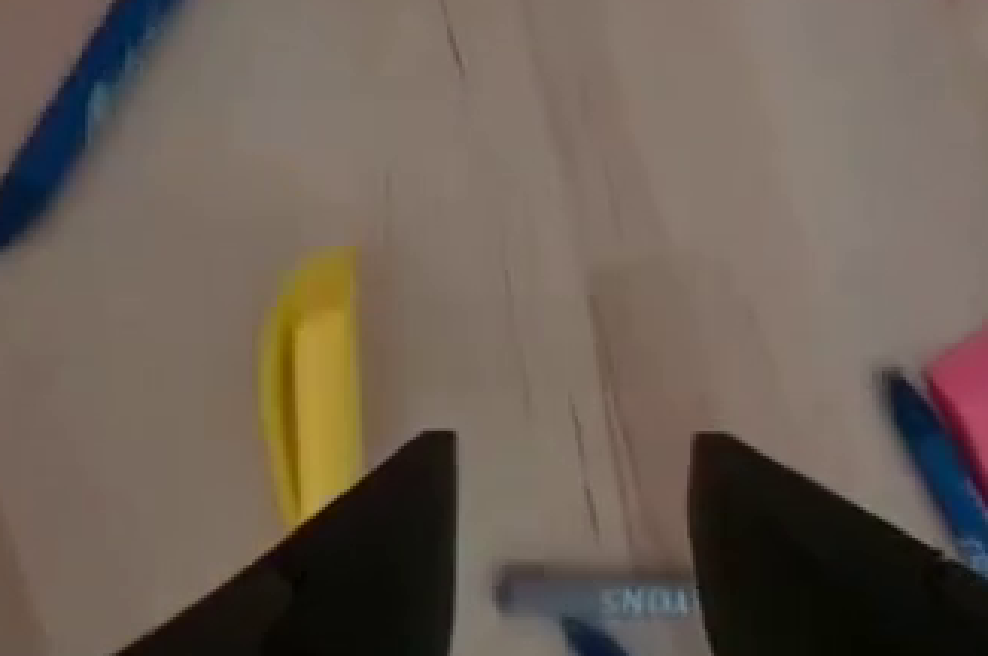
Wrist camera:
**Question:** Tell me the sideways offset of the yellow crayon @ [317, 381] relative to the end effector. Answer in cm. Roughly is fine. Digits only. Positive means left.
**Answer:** 4

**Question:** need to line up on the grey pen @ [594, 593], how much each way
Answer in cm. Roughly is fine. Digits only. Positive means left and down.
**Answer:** [-1, 6]

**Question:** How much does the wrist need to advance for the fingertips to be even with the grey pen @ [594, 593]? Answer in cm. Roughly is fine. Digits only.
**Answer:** 6

